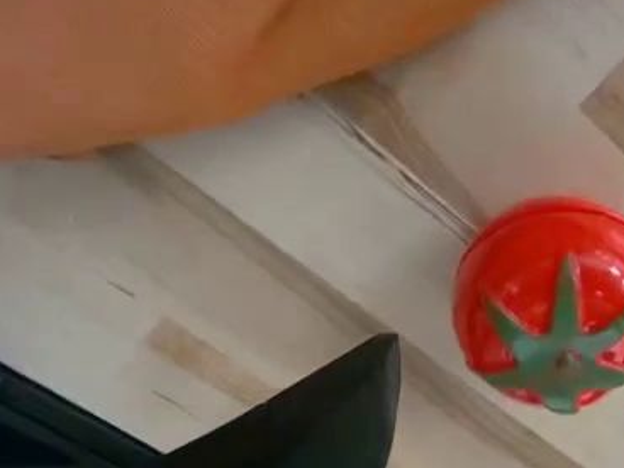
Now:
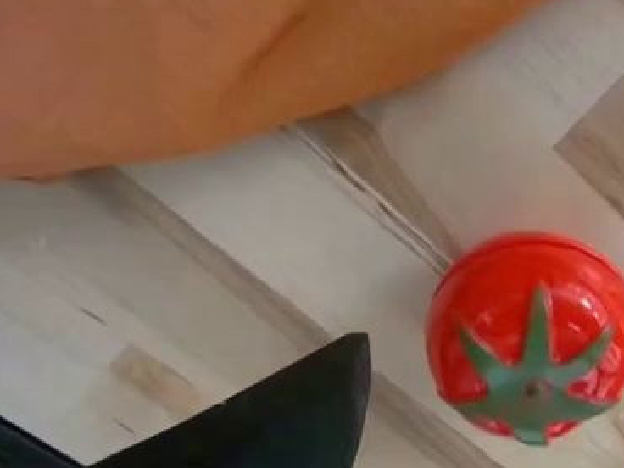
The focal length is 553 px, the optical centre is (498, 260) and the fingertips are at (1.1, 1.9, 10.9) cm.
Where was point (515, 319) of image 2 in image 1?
[542, 289]
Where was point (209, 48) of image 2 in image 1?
[220, 13]
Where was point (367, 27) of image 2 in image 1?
out of view
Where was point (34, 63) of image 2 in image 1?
[46, 38]
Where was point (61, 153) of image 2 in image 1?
[77, 131]
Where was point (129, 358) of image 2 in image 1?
[164, 331]
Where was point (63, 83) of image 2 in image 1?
[76, 58]
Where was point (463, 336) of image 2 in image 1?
[490, 307]
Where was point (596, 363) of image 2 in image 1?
out of view
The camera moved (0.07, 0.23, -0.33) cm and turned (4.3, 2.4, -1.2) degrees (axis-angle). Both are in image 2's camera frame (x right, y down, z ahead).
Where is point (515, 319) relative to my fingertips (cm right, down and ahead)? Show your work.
Match in image 1: (542, 289)
Lens distortion: small
Corrected for the turn = (542, 289) rotated by (-4.3, -2.4, 1.2) degrees = (518, 331)
Shift in y = 331 - 319 = 12 px
Pixels from centre = 331 - 260 = 71 px
Depth = (focal length * move down - pixels from centre * move ahead) / shift = (553 * 0.23 - 71 * (-0.33)) / 12 = (127.19 - (-23.43)) / 12 = 150.62 / 12 = 12.6 cm
Right of the camera = (x - centre x) * depth / focal length = (515 - 498) * 12.6 / 553 = 0.4 cm
Down from the camera = (y - centre y) * depth / focal length = (319 - 260) * 12.6 / 553 = 1.3 cm
Offset = (right, down, depth) - fingertips = (0.4, 1.3, 12.6) - (1.1, 1.9, 10.9) = (-0.7, -0.6, 1.7) cm
Between the fingers? no
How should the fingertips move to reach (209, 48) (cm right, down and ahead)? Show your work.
Match in image 1: (220, 13)
Lens distortion: small
Corrected for the turn = (220, 13) rotated by (-4.3, -2.4, 1.2) degrees = (204, 51)
Shift in x = 204 - 209 = -5 px, too small to triangulate
Depth: about 12.0 cm
Right of the camera = (x - centre x) * depth / focal length = (209 - 498) * 12.0 / 553 = -6.3 cm
Down from the camera = (y - centre y) * depth / focal length = (48 - 260) * 12.0 / 553 = -4.6 cm
Offset = (right, down, depth) - fingertips = (-6.3, -4.6, 12.0) - (1.1, 1.9, 10.9) = (-7.4, -6.5, 1.1) cm
Between the fingers? no
